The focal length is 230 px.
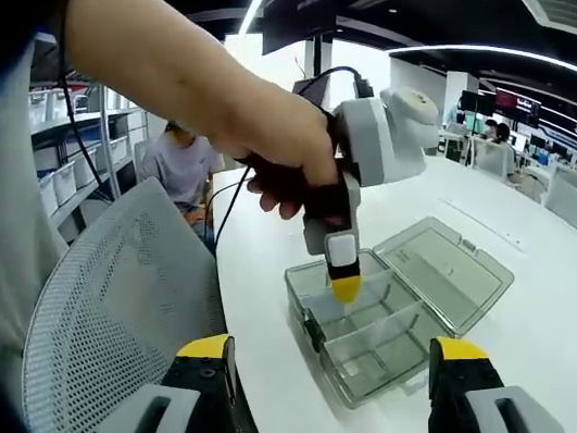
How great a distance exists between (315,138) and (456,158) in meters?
4.146

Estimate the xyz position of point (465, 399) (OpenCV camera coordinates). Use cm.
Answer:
(5.3, 5.7, 3.7)

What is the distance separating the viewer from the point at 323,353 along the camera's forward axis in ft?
0.558

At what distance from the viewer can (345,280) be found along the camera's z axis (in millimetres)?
192

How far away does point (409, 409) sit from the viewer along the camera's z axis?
0.130 meters

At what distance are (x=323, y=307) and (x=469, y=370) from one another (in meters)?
0.200

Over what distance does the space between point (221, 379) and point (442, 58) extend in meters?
5.598

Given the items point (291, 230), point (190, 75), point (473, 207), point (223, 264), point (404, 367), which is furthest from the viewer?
point (473, 207)

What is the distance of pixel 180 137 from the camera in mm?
942

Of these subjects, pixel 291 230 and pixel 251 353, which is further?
pixel 291 230

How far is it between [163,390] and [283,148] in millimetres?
142

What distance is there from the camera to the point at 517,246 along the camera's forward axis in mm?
319

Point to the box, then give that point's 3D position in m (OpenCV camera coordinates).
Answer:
[377, 348], at (0.090, 0.139, 0.199)

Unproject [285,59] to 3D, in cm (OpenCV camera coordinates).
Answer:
(-17.7, -279.8, 339.2)

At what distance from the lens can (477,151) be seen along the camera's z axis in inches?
63.13

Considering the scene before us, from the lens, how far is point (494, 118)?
2.081m

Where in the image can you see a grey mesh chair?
[111,299]

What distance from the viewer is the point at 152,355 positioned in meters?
0.147

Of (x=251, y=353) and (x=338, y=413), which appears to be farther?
(x=251, y=353)
